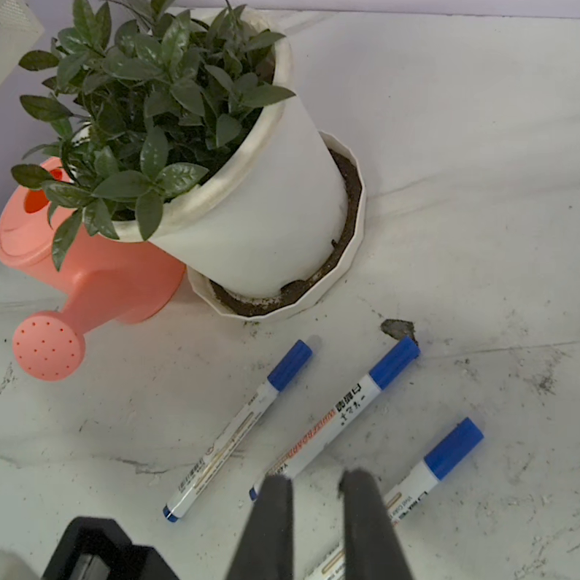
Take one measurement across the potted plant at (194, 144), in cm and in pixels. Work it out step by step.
True size ≈ 23.6 cm
Edges: (20, 98), (359, 189)
Apparent size = √((359 - 20)² + (189 - 98)²) = 351 px
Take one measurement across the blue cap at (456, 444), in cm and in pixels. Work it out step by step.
True size ≈ 3.4 cm
Edges: (430, 471), (475, 425)
Apparent size = √((475 - 430)² + (471 - 425)²) = 64 px
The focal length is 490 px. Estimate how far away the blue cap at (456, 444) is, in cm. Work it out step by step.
Depth = focal length · true size / apparent size = 490 · 3.4 / 64 = 26.0 cm
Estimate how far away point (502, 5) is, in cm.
41.2
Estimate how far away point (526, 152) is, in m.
0.348
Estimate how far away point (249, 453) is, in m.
0.335
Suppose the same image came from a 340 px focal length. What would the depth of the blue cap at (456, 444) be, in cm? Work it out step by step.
Depth = focal length · true size / apparent size = 340 · 3.4 / 64 = 18.1 cm
